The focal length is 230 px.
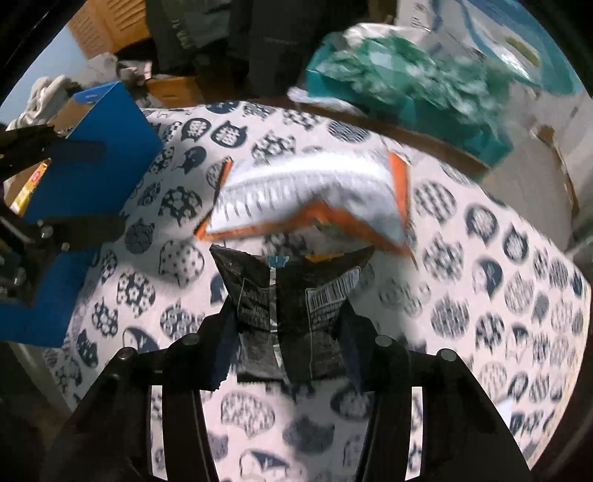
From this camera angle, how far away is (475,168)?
0.889 feet

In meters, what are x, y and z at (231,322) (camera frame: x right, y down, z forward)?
(-0.025, 0.037, 0.096)

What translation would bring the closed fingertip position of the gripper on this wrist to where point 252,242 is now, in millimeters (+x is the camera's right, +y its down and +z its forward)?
(-28, -34, 50)

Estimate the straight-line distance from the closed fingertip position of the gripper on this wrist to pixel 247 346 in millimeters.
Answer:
36

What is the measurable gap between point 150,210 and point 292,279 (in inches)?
6.46

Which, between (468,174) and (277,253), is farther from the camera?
(468,174)

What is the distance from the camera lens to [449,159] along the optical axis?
28.3 centimetres

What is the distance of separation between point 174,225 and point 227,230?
0.201 ft

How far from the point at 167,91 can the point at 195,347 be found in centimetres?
96.3

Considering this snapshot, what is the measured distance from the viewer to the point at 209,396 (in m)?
0.14

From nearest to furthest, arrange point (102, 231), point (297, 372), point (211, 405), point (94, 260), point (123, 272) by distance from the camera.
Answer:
point (102, 231) < point (297, 372) < point (211, 405) < point (123, 272) < point (94, 260)

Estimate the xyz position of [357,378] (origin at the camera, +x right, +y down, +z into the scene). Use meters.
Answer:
(0.024, 0.048, 0.066)

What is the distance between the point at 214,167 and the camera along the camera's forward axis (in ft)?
0.65

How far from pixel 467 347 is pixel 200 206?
0.27 m

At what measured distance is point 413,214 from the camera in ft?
0.56

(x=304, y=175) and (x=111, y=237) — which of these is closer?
(x=111, y=237)

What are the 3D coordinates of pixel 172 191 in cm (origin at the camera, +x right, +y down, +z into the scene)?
(-10.6, -4.5, 19.1)

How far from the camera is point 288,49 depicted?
0.789 ft

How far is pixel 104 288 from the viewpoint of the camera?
0.16 m

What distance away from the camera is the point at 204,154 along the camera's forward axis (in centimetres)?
20.2

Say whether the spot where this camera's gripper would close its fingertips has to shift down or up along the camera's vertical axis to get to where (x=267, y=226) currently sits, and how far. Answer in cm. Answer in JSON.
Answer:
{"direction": "up", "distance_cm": 4.6}

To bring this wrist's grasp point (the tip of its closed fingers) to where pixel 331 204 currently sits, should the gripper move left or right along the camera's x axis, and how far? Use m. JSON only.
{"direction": "right", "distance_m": 0.027}

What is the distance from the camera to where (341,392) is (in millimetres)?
139

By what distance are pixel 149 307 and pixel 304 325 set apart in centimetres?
14.1

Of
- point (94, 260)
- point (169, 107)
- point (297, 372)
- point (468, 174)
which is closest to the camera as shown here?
point (297, 372)

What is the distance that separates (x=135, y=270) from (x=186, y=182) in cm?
9.3
